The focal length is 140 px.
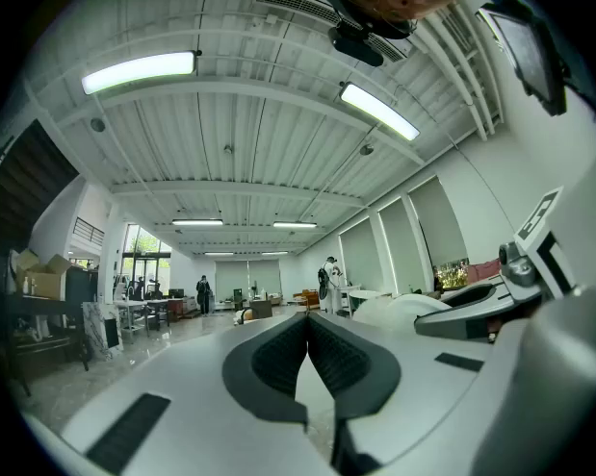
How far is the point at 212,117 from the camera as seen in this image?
1.310 m

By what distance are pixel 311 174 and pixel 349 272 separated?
3.297 meters

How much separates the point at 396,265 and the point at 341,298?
67.83 inches

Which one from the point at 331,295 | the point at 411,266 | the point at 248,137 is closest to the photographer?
the point at 248,137

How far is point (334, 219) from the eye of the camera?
4.539 metres

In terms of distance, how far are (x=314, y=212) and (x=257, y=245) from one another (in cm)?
297.4

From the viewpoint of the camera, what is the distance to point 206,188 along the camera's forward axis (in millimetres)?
2258

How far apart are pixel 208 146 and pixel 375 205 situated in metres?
3.735

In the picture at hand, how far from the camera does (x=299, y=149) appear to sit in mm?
1989

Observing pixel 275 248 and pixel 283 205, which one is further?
pixel 275 248

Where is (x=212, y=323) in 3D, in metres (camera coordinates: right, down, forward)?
(-2.773, 2.734, 3.911)

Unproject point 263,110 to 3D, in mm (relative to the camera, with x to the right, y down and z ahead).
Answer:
(-417, -1488, 1357)

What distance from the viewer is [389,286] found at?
3.026 m

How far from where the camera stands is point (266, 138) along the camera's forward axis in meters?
1.747

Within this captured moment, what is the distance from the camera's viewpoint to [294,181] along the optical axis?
105.52 inches

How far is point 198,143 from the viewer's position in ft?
5.239

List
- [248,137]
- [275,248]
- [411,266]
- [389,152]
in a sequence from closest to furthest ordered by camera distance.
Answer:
1. [248,137]
2. [389,152]
3. [411,266]
4. [275,248]

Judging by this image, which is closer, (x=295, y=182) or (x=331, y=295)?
(x=295, y=182)

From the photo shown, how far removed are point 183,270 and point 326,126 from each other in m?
7.501

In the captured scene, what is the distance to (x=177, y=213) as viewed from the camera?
10.129ft

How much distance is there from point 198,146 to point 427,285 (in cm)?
452.8

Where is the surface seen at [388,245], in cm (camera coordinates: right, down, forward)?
(221.0, 18.5, 319.0)

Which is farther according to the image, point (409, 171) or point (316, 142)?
point (409, 171)
